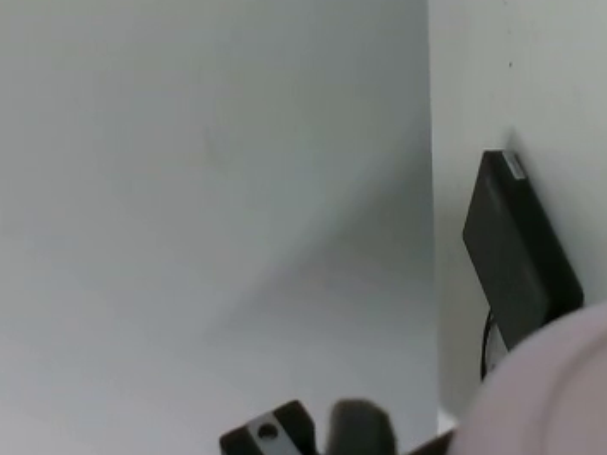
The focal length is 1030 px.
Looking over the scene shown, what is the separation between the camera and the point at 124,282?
1.236 meters

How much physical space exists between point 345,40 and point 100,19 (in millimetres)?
302

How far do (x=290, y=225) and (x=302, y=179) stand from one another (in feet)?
0.195

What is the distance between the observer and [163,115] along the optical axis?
123.3 cm

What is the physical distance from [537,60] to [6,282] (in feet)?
2.146

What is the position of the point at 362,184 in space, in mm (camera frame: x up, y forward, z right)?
(54, 1304, 74)

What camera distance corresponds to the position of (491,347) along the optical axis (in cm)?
108.1

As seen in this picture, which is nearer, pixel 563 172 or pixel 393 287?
pixel 563 172

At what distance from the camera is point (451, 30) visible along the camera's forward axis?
3.766 feet

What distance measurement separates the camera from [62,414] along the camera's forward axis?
123.2 centimetres

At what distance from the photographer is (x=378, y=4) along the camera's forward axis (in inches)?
50.79

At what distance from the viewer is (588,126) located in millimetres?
840

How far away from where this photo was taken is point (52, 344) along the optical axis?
1.222 meters

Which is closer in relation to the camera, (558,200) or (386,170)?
(558,200)

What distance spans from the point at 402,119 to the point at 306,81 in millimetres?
134

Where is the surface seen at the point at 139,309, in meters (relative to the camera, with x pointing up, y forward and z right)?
(-0.099, 1.243, -0.197)

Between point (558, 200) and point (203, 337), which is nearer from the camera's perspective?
point (558, 200)

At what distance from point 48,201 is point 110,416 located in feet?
0.881

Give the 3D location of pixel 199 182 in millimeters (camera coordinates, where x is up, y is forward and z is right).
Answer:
(54, 1250, -126)

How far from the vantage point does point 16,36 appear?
1.181 meters

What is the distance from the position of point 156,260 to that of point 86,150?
0.513 ft
